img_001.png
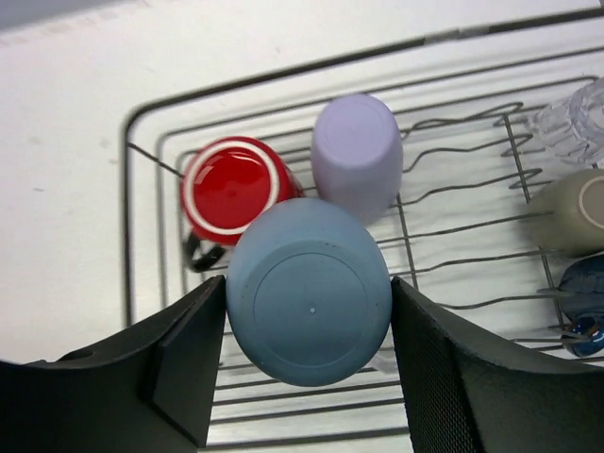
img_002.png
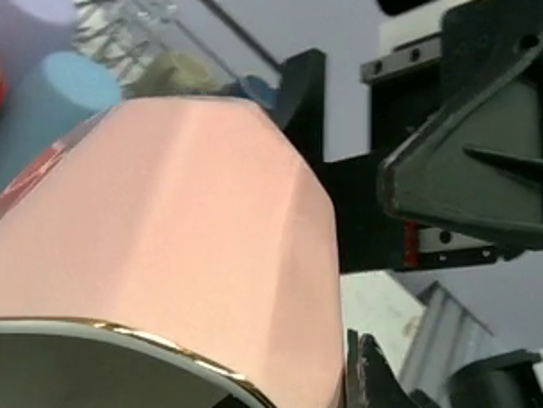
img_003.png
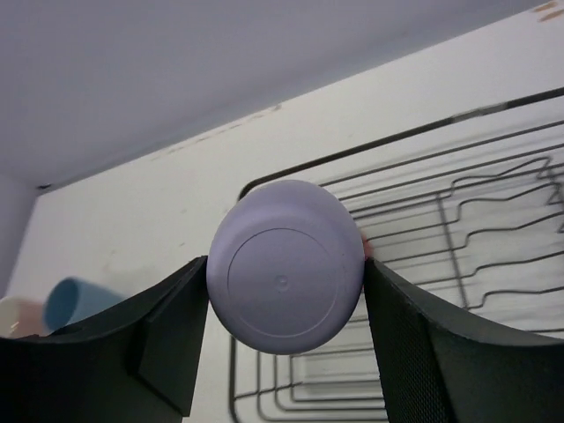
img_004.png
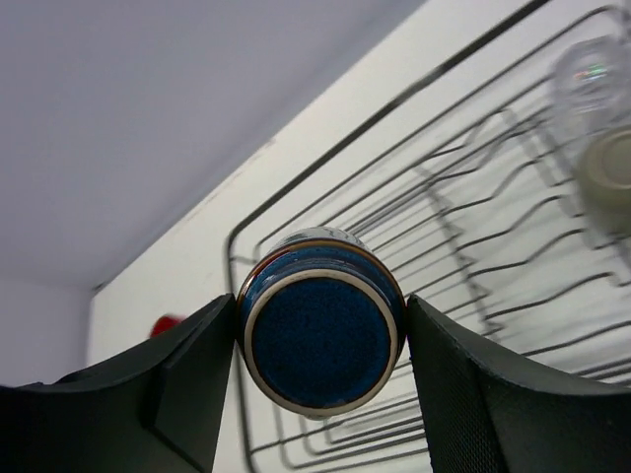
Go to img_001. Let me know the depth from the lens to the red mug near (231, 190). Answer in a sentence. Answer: The range from the camera to the red mug near (231, 190) is 266mm.
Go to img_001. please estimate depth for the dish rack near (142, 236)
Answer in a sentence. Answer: Looking through the camera, the dish rack near (142, 236) is about 387mm away.
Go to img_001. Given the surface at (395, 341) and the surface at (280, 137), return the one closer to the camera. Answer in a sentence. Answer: Comparing the surface at (395, 341) with the surface at (280, 137), the nearer to the camera is the surface at (395, 341).
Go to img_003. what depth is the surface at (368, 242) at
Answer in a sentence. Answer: From where the picture was taken, the surface at (368, 242) is about 424mm away.
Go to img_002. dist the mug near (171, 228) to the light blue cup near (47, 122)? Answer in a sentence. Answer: The straight-line distance between the mug near (171, 228) and the light blue cup near (47, 122) is 347mm.
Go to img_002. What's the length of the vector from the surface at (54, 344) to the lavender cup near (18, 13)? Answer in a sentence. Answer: The surface at (54, 344) and the lavender cup near (18, 13) sit about 371mm from each other.
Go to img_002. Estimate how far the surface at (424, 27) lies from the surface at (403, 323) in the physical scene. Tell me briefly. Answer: The surface at (403, 323) and the surface at (424, 27) are 491mm apart.
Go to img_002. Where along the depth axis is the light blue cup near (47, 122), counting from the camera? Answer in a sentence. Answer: Looking through the camera, the light blue cup near (47, 122) is about 439mm away.
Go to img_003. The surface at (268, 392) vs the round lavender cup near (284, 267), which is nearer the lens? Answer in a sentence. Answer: From the camera's viewpoint, the closer of the surface at (268, 392) and the round lavender cup near (284, 267) is the round lavender cup near (284, 267).
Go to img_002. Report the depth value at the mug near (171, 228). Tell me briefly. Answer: The depth of the mug near (171, 228) is 117mm.
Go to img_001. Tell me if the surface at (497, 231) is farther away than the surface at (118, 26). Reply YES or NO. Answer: NO.
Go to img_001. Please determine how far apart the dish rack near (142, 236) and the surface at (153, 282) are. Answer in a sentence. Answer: The direct distance between the dish rack near (142, 236) and the surface at (153, 282) works out to 51mm.
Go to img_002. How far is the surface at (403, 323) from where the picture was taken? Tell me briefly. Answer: The surface at (403, 323) sits 737mm from the camera.
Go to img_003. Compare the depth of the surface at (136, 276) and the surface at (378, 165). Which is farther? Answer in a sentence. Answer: Of the surface at (136, 276) and the surface at (378, 165), the more remote from the camera is the surface at (136, 276).
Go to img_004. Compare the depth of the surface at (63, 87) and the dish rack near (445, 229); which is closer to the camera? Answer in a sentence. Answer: Of the surface at (63, 87) and the dish rack near (445, 229), nearest the camera position is the dish rack near (445, 229).
